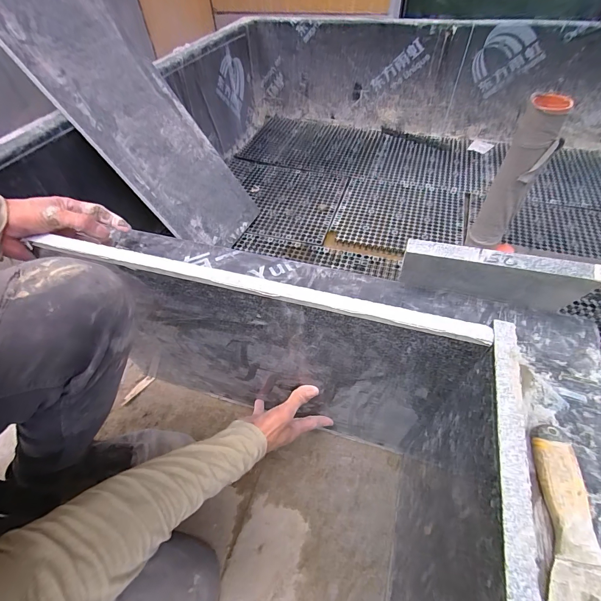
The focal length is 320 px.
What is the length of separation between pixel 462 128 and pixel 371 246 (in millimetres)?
1108

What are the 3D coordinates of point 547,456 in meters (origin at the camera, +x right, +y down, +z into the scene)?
(0.221, 0.139, 0.289)

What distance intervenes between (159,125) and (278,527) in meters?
1.201

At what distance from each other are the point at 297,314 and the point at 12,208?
377 millimetres

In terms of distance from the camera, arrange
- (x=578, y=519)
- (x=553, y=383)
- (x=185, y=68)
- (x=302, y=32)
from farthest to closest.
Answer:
(x=302, y=32), (x=185, y=68), (x=553, y=383), (x=578, y=519)

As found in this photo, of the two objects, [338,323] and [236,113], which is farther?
[236,113]

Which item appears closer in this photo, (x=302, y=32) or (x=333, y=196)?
(x=333, y=196)

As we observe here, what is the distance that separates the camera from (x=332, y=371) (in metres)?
0.430

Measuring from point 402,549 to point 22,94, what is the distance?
5.797 ft

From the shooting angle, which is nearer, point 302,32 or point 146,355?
point 146,355

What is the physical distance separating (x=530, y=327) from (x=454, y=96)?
1.737 metres

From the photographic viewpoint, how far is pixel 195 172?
1166 mm

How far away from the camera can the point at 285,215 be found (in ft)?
4.600

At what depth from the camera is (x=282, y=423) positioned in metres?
0.463

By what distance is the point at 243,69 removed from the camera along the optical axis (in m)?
1.747

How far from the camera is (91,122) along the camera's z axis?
2.995 ft

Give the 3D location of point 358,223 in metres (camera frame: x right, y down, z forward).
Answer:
(0.242, -0.321, 1.351)

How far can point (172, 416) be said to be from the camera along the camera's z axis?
2.223 feet

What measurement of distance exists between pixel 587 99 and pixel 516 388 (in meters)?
1.915

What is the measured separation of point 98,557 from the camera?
0.287 meters

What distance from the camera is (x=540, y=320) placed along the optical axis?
406 millimetres

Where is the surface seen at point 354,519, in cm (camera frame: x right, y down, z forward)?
(9.1, 37.0, 54.6)

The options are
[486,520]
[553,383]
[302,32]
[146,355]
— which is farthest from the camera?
[302,32]
